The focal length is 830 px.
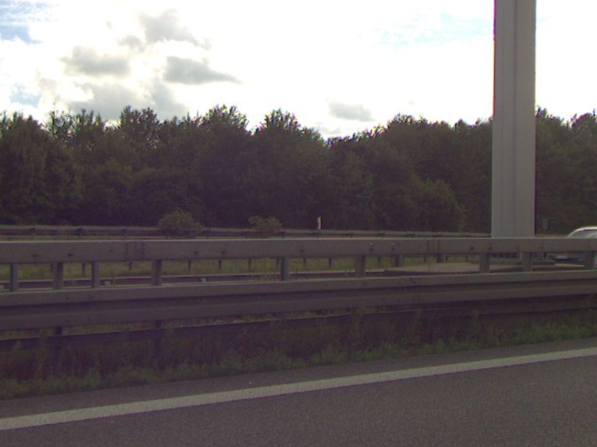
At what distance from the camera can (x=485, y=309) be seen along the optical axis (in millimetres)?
11274

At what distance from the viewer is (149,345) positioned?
804cm

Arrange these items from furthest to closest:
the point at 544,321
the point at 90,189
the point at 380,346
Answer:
the point at 90,189 > the point at 544,321 > the point at 380,346

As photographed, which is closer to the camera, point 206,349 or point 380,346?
point 206,349

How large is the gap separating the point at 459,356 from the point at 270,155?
57742mm

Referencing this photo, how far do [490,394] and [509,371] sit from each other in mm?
979

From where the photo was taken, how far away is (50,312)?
693 cm

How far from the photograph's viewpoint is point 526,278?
11.0m

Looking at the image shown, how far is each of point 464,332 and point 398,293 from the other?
3.46ft

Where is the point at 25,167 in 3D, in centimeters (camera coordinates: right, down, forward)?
(-1763, -347, 5158)

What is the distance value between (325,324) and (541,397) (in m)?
2.83

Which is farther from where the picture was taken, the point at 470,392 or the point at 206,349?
the point at 206,349

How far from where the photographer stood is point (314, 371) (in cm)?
774

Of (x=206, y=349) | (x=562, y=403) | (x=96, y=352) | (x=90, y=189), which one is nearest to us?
(x=562, y=403)

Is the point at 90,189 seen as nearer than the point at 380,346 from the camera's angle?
No

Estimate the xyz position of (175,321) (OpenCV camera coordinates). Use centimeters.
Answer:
(-121, 92, 804)

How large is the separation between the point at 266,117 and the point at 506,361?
185 ft

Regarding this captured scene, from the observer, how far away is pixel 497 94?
40.5ft

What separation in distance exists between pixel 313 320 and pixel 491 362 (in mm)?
1931

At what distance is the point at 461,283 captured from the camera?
33.9 ft

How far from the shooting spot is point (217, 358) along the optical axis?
7724mm

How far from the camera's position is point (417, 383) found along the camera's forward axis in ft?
23.6

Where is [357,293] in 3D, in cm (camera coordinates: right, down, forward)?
(61, 73, 918)
